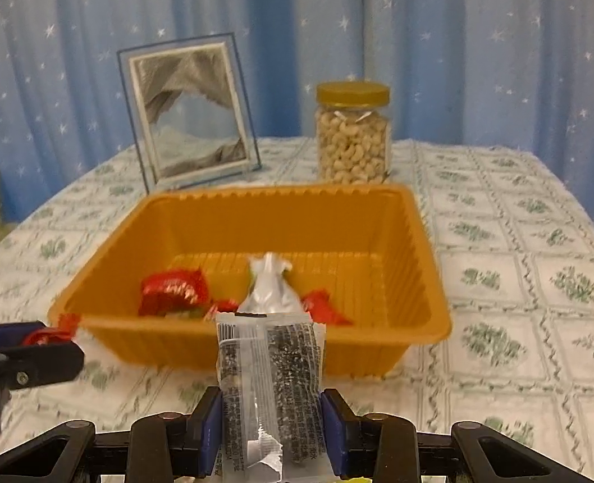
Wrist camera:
- Give the depth of the silver-white snack pack at pixel (270,291) relative to the camera. I need it in mm. Return JSON.
- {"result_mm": 326}
- Find the orange plastic tray. Give the pixel, then the depth in mm. Return JSON.
- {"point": [419, 269], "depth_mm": 284}
- In this photo, does pixel (32,7) lie less than 2000mm from the point the shot was taken from? Return JSON.
- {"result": true}
- Locate a patterned tablecloth and estimate the distance from the camera (mm). Return JSON.
- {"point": [554, 302], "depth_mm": 327}
- Pixel (118,17) closer than 2000mm to the lens? Return JSON.
- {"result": true}
